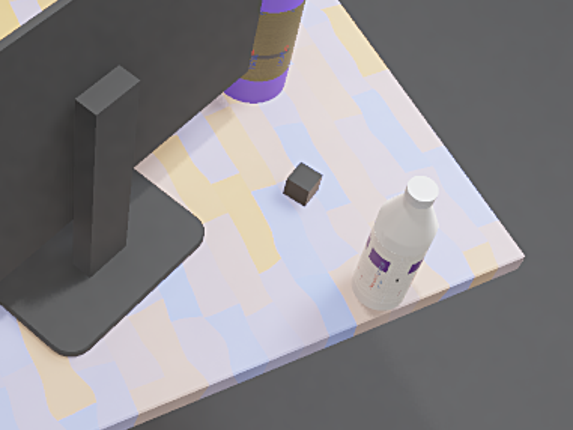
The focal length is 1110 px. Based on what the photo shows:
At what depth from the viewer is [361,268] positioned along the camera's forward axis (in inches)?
46.01

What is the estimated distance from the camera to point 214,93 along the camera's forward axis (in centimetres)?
119.3

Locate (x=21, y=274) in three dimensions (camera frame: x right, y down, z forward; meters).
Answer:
(-0.273, 0.062, 1.138)

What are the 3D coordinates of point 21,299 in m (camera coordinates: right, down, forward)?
(-0.269, 0.087, 1.122)

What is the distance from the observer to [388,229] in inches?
43.03

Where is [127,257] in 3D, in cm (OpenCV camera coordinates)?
(-16.8, 4.5, 117.0)

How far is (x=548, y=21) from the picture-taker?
2.474 meters

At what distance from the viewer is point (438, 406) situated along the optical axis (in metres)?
1.905

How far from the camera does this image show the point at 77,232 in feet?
3.604

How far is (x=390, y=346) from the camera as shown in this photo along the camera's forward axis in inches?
76.93

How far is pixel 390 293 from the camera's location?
3.833 feet

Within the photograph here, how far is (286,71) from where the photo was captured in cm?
131.7
